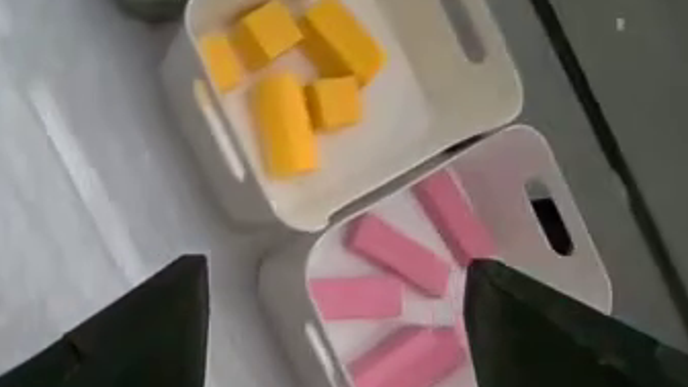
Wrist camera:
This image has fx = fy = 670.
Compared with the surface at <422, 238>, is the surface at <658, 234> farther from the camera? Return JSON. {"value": true}
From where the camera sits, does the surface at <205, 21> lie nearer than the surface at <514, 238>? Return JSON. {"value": true}
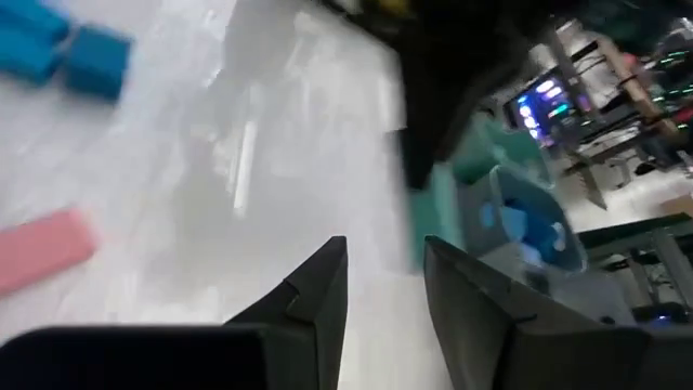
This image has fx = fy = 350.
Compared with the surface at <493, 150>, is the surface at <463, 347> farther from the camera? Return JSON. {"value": false}
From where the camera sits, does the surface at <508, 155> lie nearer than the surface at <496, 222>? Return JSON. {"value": false}
